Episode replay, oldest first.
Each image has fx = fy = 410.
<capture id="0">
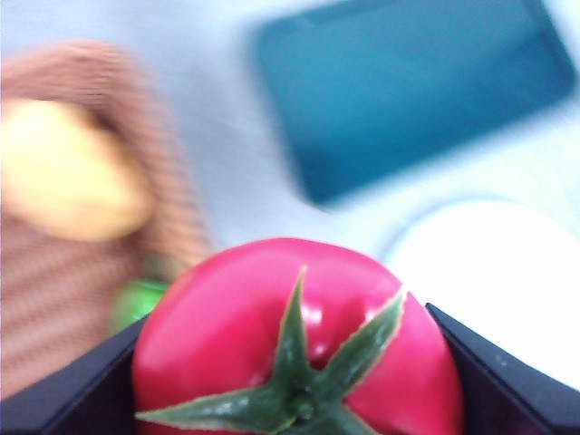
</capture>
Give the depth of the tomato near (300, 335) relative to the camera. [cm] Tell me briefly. 7.7 centimetres or so.
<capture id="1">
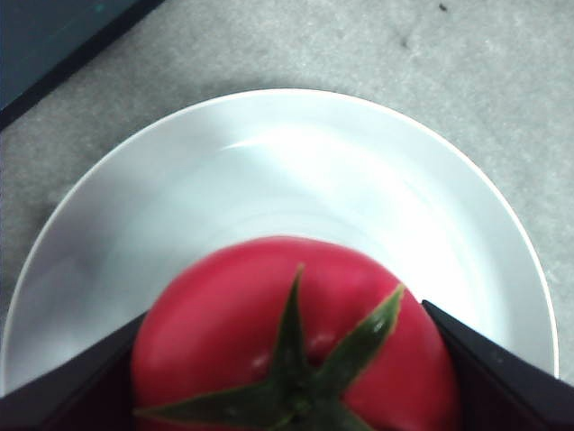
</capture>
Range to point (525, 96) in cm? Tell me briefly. Roughly 17.3 centimetres from the viewpoint.
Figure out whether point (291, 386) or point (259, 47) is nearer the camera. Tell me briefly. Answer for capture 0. That would be point (291, 386).
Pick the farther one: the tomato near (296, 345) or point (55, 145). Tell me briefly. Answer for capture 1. Looks like point (55, 145).
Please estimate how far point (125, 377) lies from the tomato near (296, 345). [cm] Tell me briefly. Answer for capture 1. Best guess: 4.4 centimetres.
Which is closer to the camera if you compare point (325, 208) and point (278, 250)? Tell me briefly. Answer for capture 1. Going with point (278, 250).
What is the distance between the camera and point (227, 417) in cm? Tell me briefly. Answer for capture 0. About 7.3 centimetres from the camera.
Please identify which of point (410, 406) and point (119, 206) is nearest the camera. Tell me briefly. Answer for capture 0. Point (410, 406) is in front.
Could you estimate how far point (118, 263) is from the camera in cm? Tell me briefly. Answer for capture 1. Somewhere near 15.1 centimetres.
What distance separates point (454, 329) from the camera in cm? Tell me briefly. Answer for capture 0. Around 10.2 centimetres.
